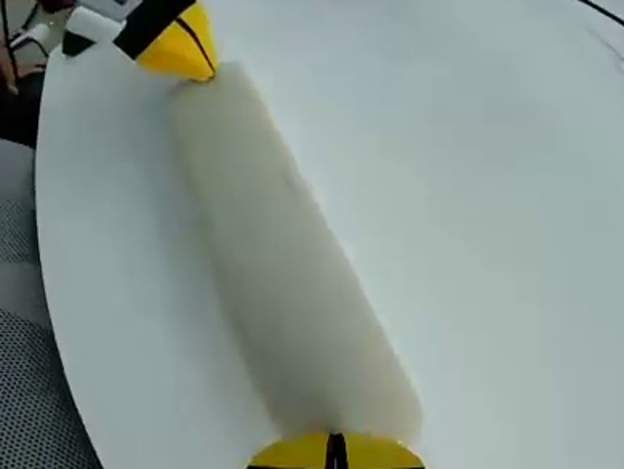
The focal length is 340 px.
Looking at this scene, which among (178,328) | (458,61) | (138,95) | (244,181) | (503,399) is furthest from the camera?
(138,95)

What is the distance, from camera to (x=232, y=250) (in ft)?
0.59

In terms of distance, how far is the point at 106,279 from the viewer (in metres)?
0.19

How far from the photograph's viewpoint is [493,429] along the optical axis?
132 millimetres

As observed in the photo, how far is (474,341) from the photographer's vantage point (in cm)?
15.1

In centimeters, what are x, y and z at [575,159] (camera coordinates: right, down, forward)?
(18.3, -6.2, 18.3)

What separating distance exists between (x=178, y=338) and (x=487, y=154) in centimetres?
21.1

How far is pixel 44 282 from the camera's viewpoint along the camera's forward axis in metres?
0.20

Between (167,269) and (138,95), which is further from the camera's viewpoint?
(138,95)

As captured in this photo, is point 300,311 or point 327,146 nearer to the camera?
point 300,311

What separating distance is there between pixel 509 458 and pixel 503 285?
0.09m

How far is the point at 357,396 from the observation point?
14.7 centimetres

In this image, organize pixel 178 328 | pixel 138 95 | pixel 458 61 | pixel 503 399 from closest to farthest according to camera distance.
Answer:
pixel 503 399 → pixel 178 328 → pixel 458 61 → pixel 138 95

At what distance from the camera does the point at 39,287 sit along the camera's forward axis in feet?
0.67

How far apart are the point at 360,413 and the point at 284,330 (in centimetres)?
5.6

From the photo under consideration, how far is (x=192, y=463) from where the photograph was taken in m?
0.14

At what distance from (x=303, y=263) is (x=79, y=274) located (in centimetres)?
15.5

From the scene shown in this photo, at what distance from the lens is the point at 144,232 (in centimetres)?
19.3

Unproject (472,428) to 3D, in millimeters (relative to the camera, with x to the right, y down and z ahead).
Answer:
(81, 94, 134)

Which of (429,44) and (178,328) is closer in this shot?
(178,328)

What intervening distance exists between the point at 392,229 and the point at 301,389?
0.310 ft

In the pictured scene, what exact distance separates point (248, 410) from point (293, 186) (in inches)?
4.83

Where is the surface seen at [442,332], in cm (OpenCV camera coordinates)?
(6.5, 4.7, 15.4)
